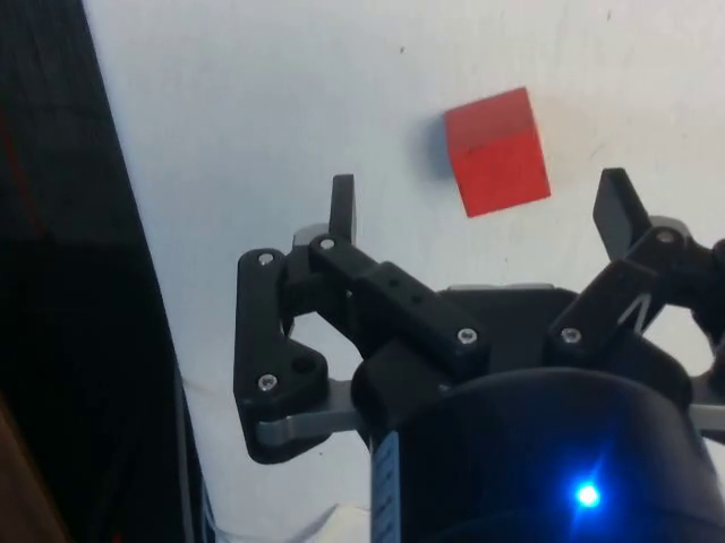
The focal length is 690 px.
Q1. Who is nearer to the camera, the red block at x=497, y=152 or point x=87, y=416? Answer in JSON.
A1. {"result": "red block at x=497, y=152"}

